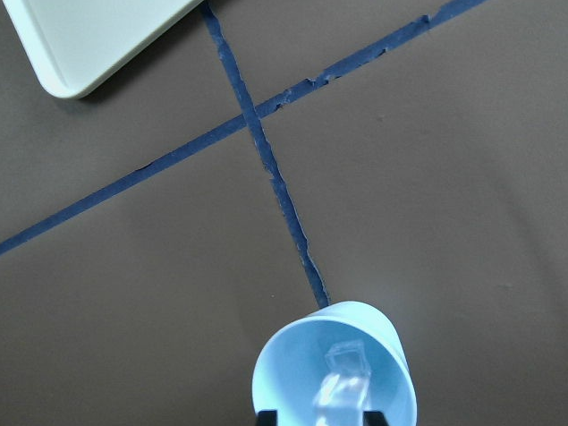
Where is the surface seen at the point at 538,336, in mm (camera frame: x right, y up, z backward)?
(147, -71, -237)

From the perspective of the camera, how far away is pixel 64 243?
13.62 inches

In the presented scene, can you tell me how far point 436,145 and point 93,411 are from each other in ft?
1.10

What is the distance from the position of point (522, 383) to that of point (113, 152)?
0.32 meters

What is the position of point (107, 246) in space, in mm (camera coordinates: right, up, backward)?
(-141, -27, -332)

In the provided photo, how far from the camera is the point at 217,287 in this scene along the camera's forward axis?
0.30 m

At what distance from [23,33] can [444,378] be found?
1.360ft

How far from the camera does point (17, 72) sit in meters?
0.36

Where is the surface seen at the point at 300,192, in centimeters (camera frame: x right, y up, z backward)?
(1.2, 1.4, -28.1)

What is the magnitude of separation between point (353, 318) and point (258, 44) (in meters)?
0.20

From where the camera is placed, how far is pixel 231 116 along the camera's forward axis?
0.30 meters

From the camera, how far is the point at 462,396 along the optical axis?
0.823 ft

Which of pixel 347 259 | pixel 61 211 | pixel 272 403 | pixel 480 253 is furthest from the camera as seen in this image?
pixel 61 211

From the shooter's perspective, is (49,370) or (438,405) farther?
(49,370)

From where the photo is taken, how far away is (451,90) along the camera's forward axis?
250 millimetres

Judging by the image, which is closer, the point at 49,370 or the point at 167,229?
the point at 167,229

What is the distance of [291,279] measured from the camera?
284 mm

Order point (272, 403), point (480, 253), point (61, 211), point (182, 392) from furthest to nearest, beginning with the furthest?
point (61, 211) → point (182, 392) → point (480, 253) → point (272, 403)

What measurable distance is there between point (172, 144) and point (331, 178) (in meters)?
0.12

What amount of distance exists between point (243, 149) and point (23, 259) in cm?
22.7

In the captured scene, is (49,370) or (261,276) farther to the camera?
(49,370)

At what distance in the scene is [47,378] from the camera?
0.35 meters

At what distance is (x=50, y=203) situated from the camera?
0.35m
